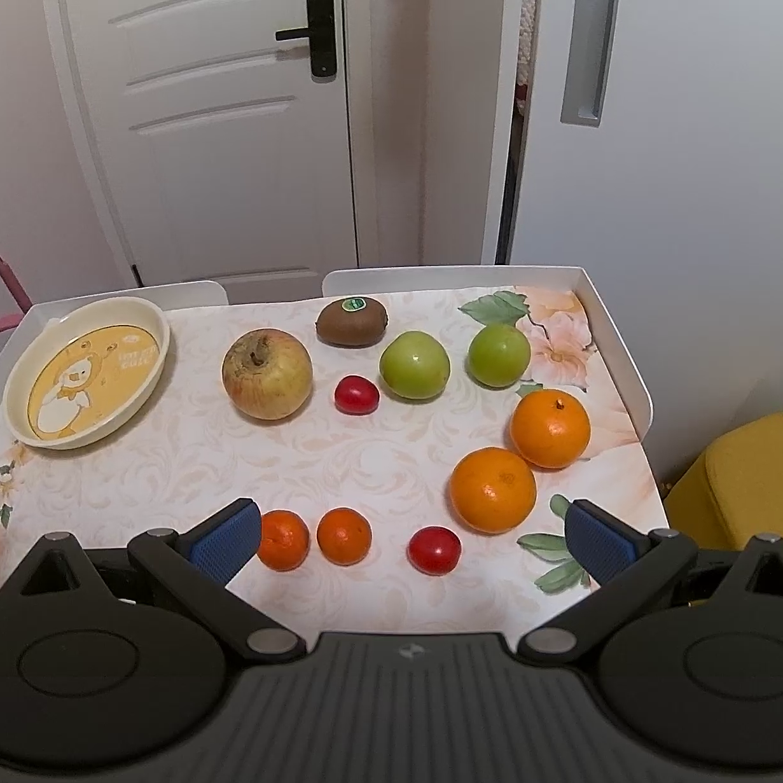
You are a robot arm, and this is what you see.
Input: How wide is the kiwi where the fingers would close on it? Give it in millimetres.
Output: About 45 mm.
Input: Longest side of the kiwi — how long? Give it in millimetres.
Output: About 65 mm.
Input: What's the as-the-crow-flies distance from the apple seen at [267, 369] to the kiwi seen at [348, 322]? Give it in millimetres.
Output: About 101 mm.
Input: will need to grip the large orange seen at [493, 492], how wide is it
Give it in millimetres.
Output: About 55 mm.
